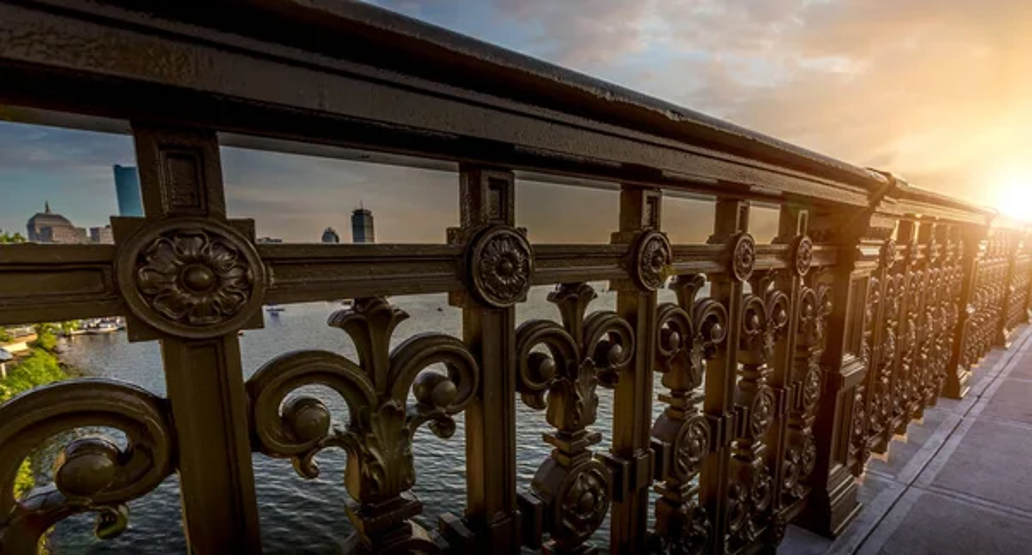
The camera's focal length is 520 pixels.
- Let me know the depth of the circular floral medallion at <191, 277>.
- ~0.523 m.
- the point at <544, 255> vs the vertical baluster at <786, 372>, which is further away
- The vertical baluster at <786, 372>.
- What distance is the ornamental scrollwork at <755, 404> from the camera at?
- ~1.215 m.
- So how far away from us is the point at <399, 98> in this picture?
- ~0.598 m.
